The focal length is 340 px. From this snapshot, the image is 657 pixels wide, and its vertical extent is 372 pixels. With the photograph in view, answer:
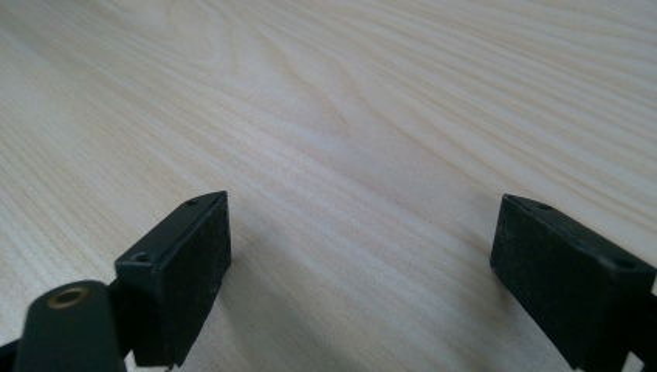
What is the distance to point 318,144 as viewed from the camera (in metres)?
0.12

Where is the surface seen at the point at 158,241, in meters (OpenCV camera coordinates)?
(-0.032, 0.011, 0.064)

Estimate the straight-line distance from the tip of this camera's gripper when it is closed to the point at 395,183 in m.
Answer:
0.02

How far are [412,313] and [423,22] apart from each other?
0.13m

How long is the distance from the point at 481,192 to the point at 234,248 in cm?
8.4

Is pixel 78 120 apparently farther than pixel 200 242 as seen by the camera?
Yes

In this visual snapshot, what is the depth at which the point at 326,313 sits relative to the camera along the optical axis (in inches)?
3.84

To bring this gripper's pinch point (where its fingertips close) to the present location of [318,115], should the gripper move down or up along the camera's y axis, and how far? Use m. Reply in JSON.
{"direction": "up", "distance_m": 0.034}

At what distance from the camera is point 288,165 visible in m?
0.12

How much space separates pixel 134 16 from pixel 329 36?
9.6 centimetres

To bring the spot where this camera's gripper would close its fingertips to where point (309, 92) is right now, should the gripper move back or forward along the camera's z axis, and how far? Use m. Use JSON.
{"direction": "forward", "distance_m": 0.025}

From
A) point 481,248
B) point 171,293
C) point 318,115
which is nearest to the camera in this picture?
point 171,293

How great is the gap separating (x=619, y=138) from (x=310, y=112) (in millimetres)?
116

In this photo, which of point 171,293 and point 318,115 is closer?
point 171,293

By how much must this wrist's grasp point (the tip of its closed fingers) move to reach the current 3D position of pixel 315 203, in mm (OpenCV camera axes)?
(-13, 0, 1)

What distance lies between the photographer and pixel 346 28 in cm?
15.5

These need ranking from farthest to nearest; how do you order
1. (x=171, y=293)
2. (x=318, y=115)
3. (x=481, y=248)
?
1. (x=318, y=115)
2. (x=481, y=248)
3. (x=171, y=293)

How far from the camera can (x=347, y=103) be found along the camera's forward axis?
0.440ft

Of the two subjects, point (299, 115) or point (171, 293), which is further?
point (299, 115)

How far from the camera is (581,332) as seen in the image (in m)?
0.06

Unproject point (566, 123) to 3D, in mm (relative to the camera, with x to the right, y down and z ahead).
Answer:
(91, -24, 128)

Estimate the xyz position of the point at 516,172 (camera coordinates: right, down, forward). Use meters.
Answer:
(0.067, -0.005, 0.118)

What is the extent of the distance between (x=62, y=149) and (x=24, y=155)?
0.55 inches

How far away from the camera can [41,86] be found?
0.465ft

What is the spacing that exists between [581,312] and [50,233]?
14.7 centimetres

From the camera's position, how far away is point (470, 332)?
9.5cm

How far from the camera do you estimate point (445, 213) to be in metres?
0.11
